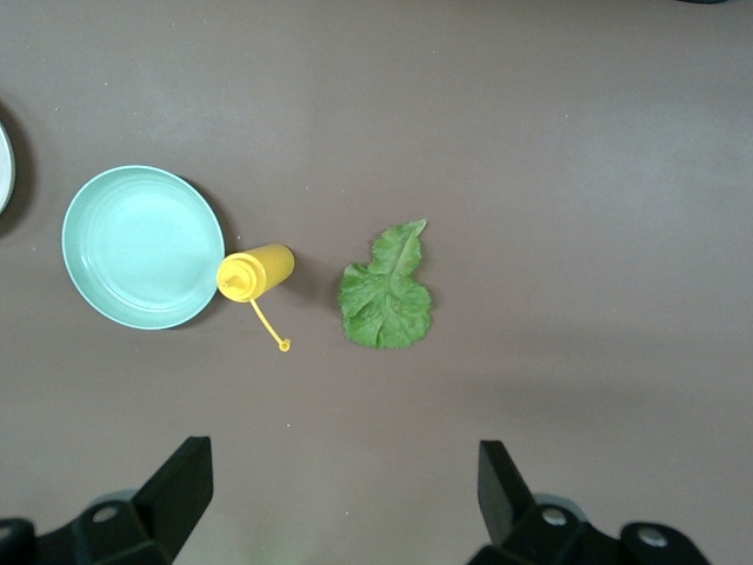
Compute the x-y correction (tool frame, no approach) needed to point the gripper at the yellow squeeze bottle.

left: 0.107 metres / up: 0.040 metres

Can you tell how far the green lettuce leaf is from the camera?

0.568 metres

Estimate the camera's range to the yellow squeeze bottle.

0.417 metres

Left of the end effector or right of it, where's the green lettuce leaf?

right

